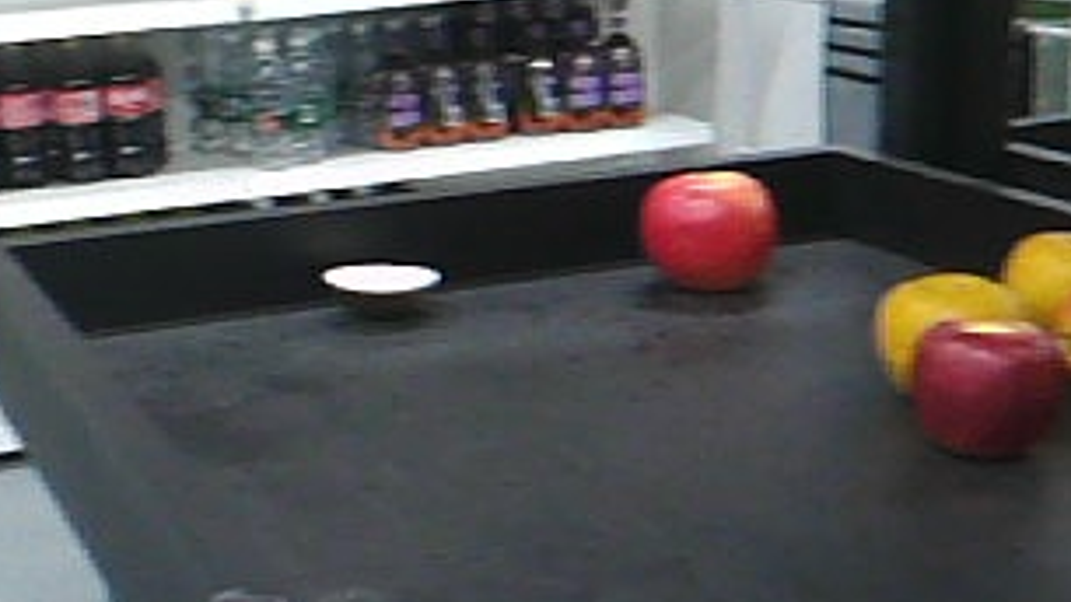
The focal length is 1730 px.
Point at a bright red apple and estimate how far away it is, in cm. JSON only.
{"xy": [988, 379], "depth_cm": 92.8}
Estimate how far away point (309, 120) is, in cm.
304.7
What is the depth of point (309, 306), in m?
1.281
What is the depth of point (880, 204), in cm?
136.9
